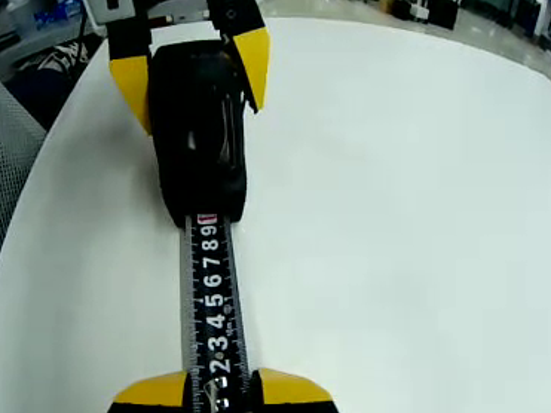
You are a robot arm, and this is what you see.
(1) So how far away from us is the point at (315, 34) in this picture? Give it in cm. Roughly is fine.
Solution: Maybe 42 centimetres.
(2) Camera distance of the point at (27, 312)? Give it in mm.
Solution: I'd say 123 millimetres.
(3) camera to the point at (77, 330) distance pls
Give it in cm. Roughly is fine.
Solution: Close to 12 centimetres.
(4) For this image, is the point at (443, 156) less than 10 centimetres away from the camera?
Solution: No
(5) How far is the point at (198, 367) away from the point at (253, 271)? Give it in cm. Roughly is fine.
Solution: 6 centimetres
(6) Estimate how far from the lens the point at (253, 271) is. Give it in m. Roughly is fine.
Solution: It's about 0.16 metres away.
